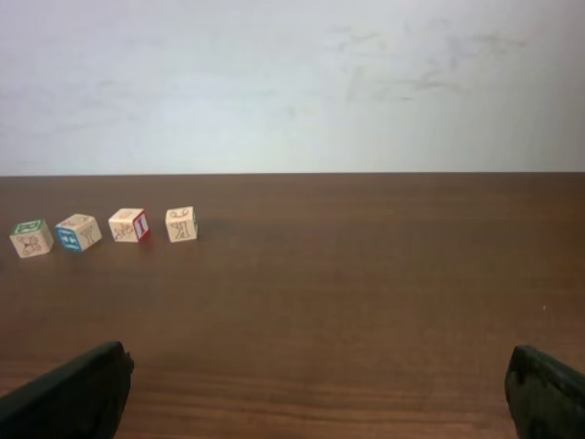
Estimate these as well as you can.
<question>From point (290, 353), how far is point (43, 72) in centimeters?</question>
<answer>about 56.6 centimeters</answer>
<question>How far does point (356, 166) sit from point (566, 129) in centimeters?</question>
<answer>about 30.8 centimeters</answer>
<question>I'd like the distance from the camera to point (290, 353). In centimeters, please.</question>
<answer>about 31.5 centimeters</answer>
